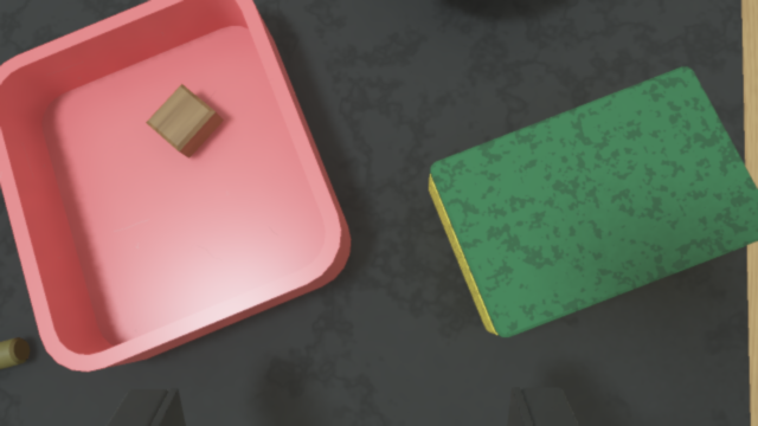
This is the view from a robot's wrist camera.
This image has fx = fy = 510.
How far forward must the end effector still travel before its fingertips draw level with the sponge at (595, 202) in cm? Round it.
4 centimetres or so.
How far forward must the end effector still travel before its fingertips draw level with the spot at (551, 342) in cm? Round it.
4 centimetres or so.
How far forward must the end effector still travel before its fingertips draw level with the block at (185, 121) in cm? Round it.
9 centimetres or so.
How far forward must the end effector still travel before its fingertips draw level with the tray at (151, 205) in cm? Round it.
8 centimetres or so.
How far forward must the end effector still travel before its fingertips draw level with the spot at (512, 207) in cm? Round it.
5 centimetres or so.
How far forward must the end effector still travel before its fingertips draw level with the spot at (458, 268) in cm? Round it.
6 centimetres or so.
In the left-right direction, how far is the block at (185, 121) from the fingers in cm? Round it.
I'd say 7 centimetres left.
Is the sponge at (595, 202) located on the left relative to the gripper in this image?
No
